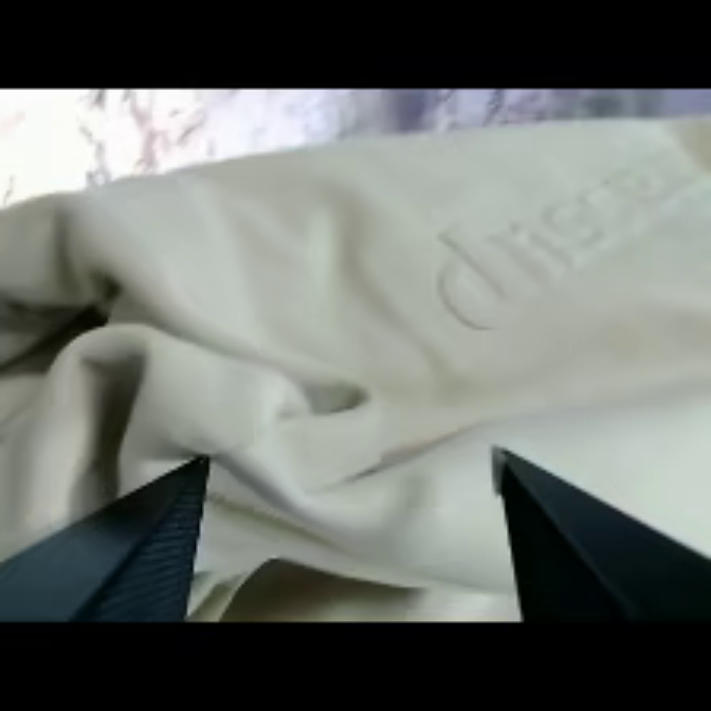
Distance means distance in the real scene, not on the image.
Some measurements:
(1) I want to know how far the spot at pixel (68, 115) is from the spot at pixel (115, 112). A rough figure will do.
Solution: Around 2 centimetres.
(2) Give the depth of the spot at pixel (93, 138) relative to the camera. A rough figure will do.
Solution: Around 30 centimetres.
(3) camera to the spot at pixel (68, 115) distance pls
A rough figure will do.
Solution: Around 29 centimetres.
(4) Find the distance between the spot at pixel (109, 172) and the spot at pixel (195, 119). A rough figure will do.
Solution: Around 4 centimetres.
(5) Estimate the camera's range to the spot at pixel (109, 172). A rough figure will do.
Solution: Around 31 centimetres.
(6) So how far away from us is the spot at pixel (115, 112) in this picture? A rough figure will do.
Solution: Around 30 centimetres.
